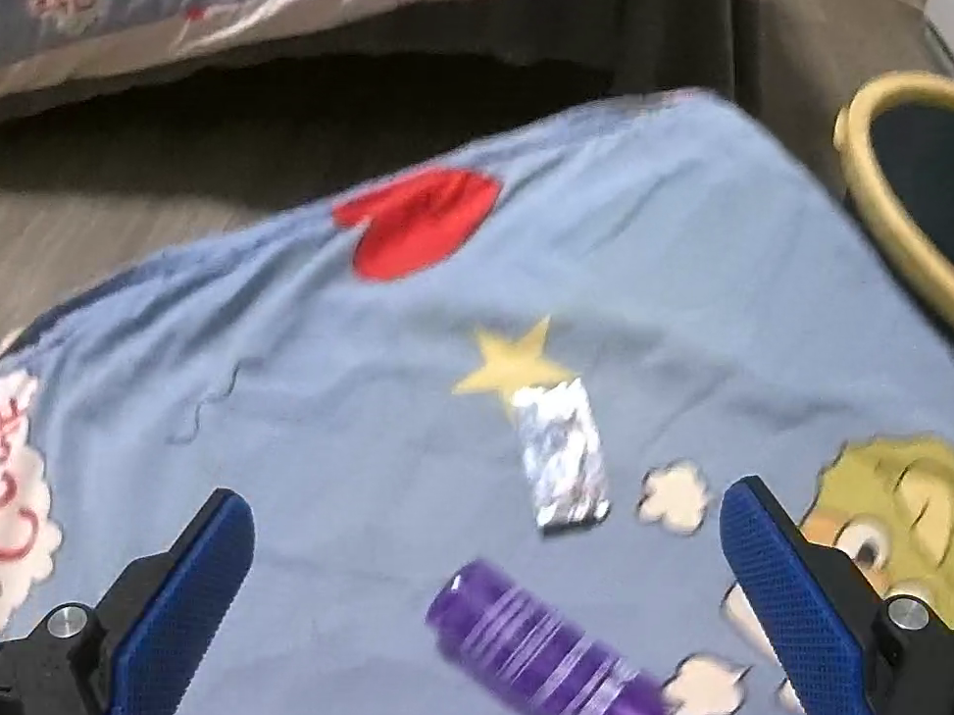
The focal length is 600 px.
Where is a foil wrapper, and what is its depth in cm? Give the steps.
Pixel: (563, 454)
Opposite edges: (522, 463), (601, 447)
Size in the image = sqrt((601 - 522)^2 + (463 - 447)^2) = 81 px
Physical size ≈ 3.4 cm
Distance = focal length * physical size / size in the image = 600 * 3.4 / 81 = 25.2 cm
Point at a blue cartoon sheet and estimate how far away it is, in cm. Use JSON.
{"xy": [328, 361], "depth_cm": 27.6}
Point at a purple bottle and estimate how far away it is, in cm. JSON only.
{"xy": [563, 680], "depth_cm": 17.0}
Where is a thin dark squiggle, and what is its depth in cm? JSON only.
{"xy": [175, 440], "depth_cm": 25.6}
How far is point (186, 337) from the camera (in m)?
0.283
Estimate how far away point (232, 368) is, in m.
0.275
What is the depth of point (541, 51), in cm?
54.2
